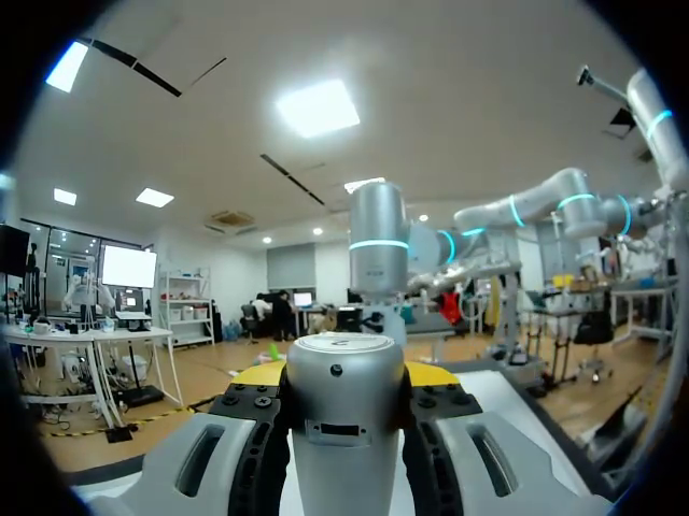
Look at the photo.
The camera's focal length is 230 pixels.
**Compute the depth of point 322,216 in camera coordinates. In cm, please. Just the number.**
429.7

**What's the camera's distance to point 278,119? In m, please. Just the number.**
1.761

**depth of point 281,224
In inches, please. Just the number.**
179.4

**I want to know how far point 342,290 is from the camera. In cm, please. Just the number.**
514.4

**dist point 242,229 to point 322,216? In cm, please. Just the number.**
188.6

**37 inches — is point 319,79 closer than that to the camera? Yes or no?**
No

